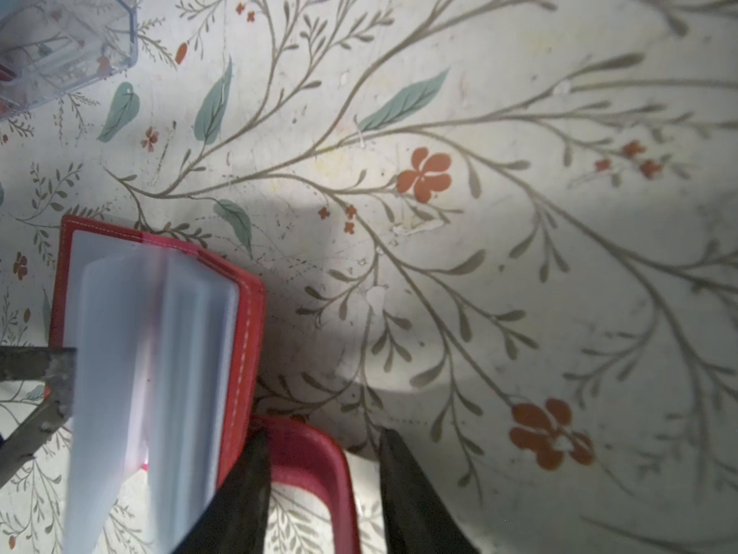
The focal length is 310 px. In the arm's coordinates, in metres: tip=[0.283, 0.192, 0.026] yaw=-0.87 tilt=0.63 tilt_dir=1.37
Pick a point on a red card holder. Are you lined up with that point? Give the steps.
Red card holder: pixel (233, 435)
Where the gripper would land if lowered vertically: (341, 425)
Offset right in the picture ≈ -0.020 m
Offset up in the picture ≈ 0.007 m (as if seen from straight overhead; perspective puts the point's pixel below the landing spot)
Picture right, in the arm's axes = (cos(yaw), sin(yaw)) = (cos(-0.87), sin(-0.87)) = (0.645, -0.764)
Picture up, in the arm's axes = (-sin(yaw), cos(yaw)) = (0.764, 0.645)
Move = offset right × picture right + offset up × picture up = -0.020 × (0.645, -0.764) + 0.007 × (0.764, 0.645) = (-0.008, 0.020) m
Target = tip + move = (0.283, 0.192) + (-0.008, 0.020) = (0.275, 0.212) m
Distance to move = √((-0.008)² + 0.020²) = 0.022 m
Lined up (within 0.02 m)? 0.022 ≥ 0.02, so no
